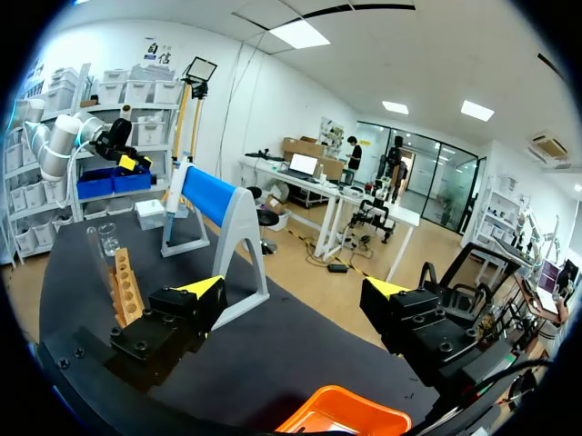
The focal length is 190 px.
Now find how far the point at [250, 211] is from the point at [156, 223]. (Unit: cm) approximately 53.0 cm
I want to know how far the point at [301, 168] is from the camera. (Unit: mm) approximately 2274 mm
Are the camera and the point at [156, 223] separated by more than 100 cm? nope
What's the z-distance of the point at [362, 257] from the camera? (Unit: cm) approximately 218.5 cm
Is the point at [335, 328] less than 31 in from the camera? yep
